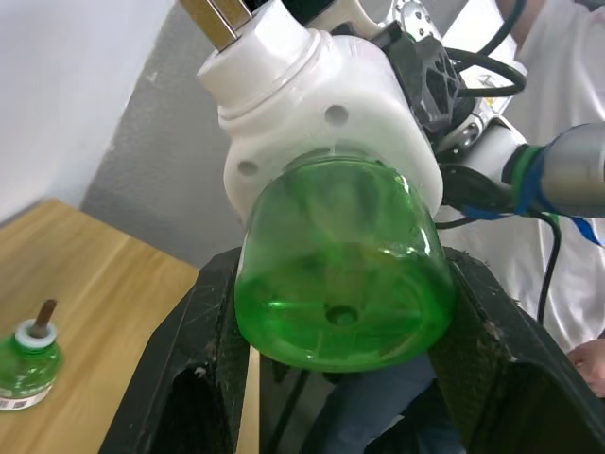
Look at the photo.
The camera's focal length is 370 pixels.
Q: Does the spot at (80, 344) lie beyond 40 cm of the camera?
A: no
Q: In three-dimensional space, how far apart are the spot at (345, 340) and the spot at (281, 117)?
A: Just about 5.0 cm.
Q: Guess how far the spot at (122, 236) is from the lens.
A: The camera is 47.0 cm from the spot at (122, 236).
Q: How much distance separates the camera from the spot at (345, 340)?
A: 6.9 cm from the camera.
Q: I want to know how far the spot at (281, 117) is from the camera.
A: The camera is 8.4 cm from the spot at (281, 117).
Q: If you measured straight from the spot at (310, 250) to the spot at (453, 303) with a ruler, what would you get?
A: 3.0 cm or so.
